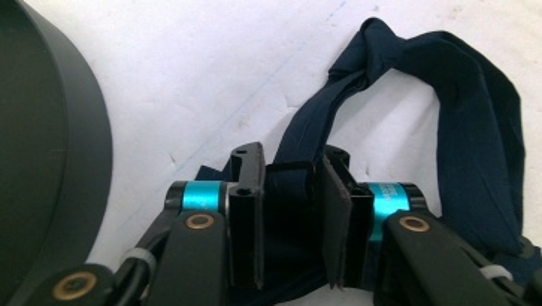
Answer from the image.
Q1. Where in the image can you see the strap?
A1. (469, 118)

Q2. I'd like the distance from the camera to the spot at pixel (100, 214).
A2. 0.114m.

